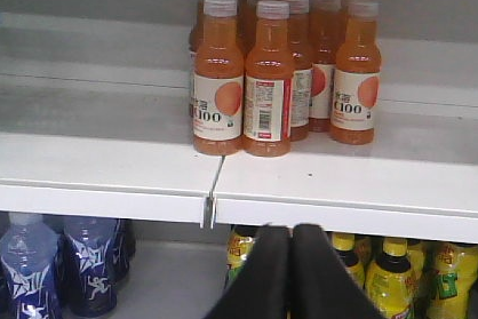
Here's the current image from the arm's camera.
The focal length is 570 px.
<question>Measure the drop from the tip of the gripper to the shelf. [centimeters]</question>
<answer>23.7 cm</answer>
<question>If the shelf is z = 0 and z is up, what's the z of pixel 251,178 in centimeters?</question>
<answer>0.0 cm</answer>
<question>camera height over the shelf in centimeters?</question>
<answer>30.8 cm</answer>
